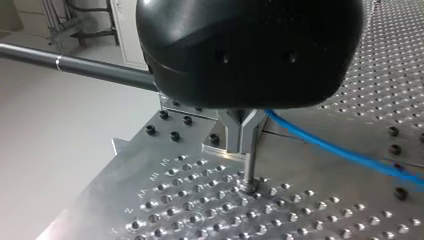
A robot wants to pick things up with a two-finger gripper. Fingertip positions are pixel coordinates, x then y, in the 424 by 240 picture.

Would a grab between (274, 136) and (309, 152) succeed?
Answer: Yes

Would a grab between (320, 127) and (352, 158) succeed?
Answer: No

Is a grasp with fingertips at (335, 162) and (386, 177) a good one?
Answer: No

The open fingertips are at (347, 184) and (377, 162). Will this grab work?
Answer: Yes

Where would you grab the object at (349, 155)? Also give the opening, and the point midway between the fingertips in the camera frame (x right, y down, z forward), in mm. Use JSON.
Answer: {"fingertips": [[343, 178], [376, 162]], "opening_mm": 42, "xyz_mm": [130, 36, 273]}

